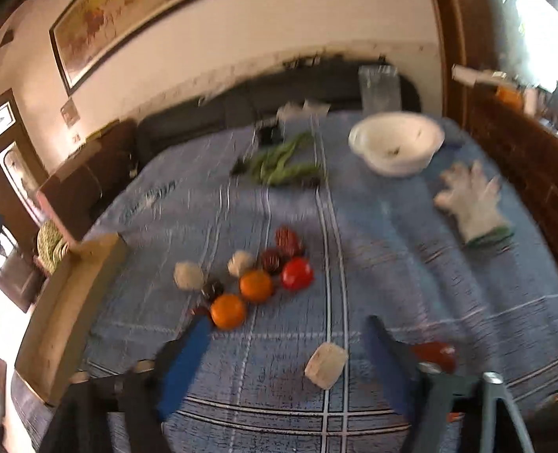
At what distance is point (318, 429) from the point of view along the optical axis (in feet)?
0.419

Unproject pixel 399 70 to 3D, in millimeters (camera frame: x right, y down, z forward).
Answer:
(697, -951, 1086)

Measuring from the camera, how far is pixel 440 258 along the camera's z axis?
20.2 cm

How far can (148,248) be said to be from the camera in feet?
1.166

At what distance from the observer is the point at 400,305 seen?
18.9 centimetres

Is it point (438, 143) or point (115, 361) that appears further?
point (438, 143)

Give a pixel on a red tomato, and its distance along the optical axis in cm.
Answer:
(297,273), 22.2 cm

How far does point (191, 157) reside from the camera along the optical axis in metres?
0.627

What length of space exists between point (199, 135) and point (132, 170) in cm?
61.9

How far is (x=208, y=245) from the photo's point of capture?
31.8cm

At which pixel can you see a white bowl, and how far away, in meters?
[397, 143], 0.369 meters

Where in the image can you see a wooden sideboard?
(544, 170)

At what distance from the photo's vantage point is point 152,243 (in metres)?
0.359

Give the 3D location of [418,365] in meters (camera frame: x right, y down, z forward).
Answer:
(0.048, 0.046, 0.063)

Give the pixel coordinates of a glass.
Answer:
(379, 86)

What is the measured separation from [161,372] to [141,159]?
6.232 ft

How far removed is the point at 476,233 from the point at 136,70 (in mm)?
2182

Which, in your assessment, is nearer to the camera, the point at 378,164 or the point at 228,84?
the point at 378,164

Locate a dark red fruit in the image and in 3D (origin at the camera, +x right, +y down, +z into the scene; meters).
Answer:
(434,355), at (0.112, 0.090, 0.129)

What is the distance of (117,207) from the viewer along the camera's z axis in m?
0.529

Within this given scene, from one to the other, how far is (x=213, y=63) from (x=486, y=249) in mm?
1739

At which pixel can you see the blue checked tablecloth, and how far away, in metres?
(406,280), 0.197 metres

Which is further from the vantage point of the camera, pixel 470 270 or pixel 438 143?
pixel 438 143
